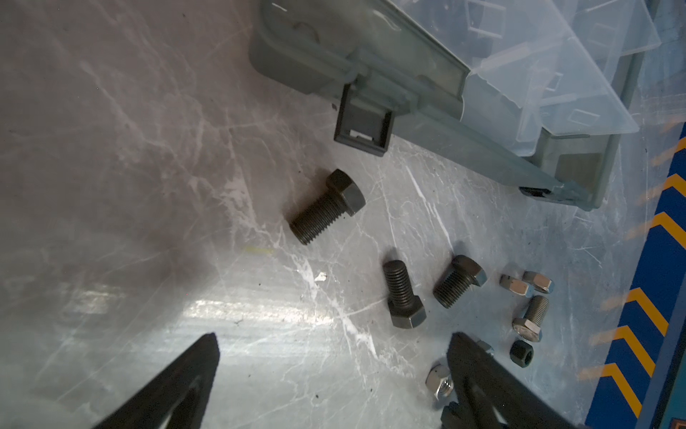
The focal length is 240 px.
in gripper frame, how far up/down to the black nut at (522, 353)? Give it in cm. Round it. down by 18
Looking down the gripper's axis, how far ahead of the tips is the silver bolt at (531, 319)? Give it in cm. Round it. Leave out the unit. 13
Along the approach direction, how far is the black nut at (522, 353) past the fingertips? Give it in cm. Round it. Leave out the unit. 12
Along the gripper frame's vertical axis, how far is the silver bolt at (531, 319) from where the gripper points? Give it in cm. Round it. down by 14
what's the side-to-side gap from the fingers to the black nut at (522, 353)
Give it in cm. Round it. right by 22
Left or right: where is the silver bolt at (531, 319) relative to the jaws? right
